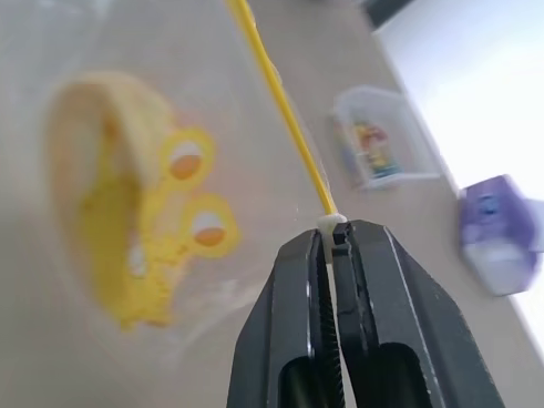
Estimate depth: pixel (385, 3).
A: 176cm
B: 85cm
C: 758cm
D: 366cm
B
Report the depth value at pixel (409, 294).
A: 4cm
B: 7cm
B
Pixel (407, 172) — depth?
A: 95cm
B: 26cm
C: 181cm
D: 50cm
D
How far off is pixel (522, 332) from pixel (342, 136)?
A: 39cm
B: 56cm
A
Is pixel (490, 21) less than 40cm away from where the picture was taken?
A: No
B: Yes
A
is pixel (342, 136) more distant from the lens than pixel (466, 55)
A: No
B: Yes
A
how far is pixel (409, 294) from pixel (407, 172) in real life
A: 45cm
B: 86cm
A
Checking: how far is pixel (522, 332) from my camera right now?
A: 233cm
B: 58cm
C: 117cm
B
